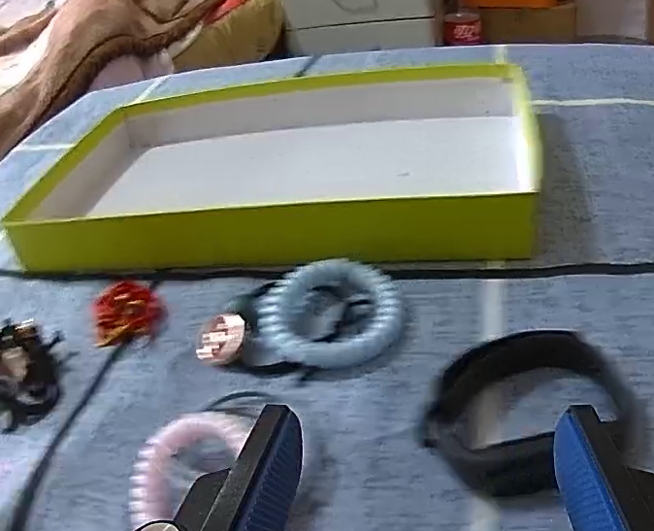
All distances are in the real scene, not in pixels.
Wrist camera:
The direct distance between the point at column 297, row 219 and the point at column 95, row 107 works out to 36.5cm.
The distance between the lens and the point at column 452, row 286 is 23.3cm.
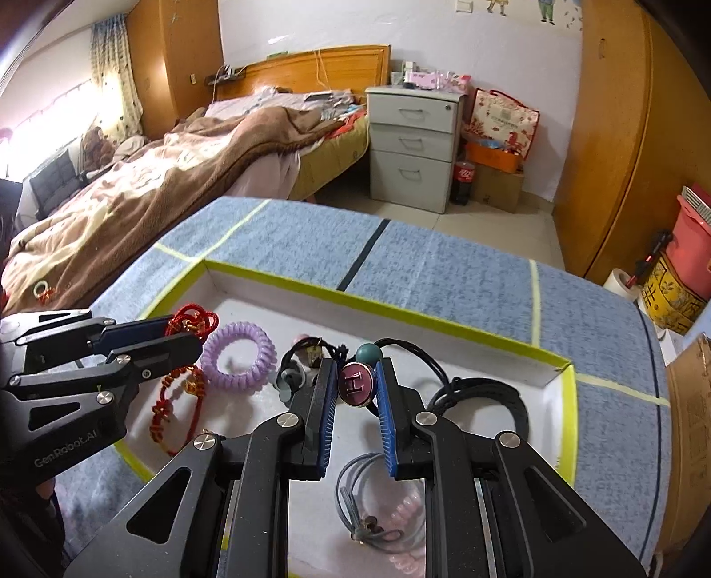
The direct distance between the point at column 170, row 221 and the point at column 538, row 366 works out to 64.3cm.
The distance between the lens and the point at column 170, row 221 is 47.5cm.
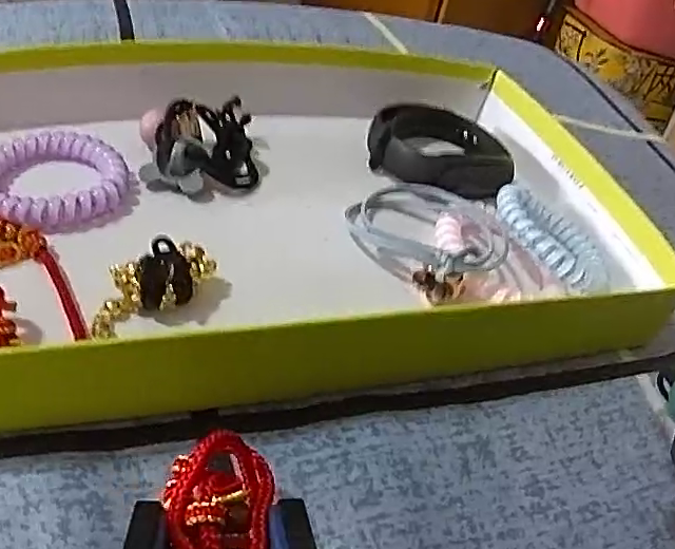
The direct distance between the point at column 0, row 145 and the point at column 423, row 431 works out to 18.2cm.
The distance between the lens and the point at column 99, row 366 is 12.8cm.
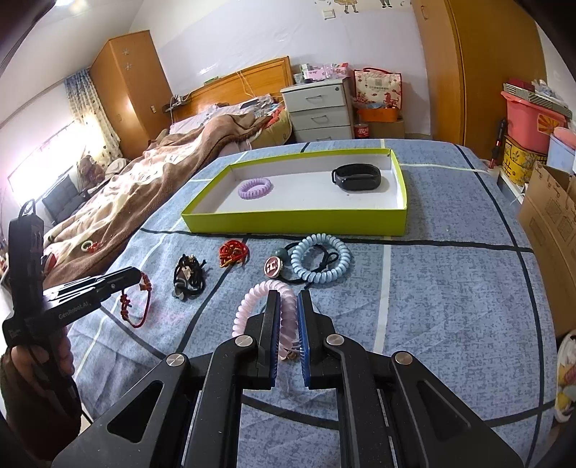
The direct distance between the point at column 412, row 259 and the point at column 457, row 354 works out to 9.4cm.
The distance between the lens and the point at column 457, row 354 is 10.3cm.
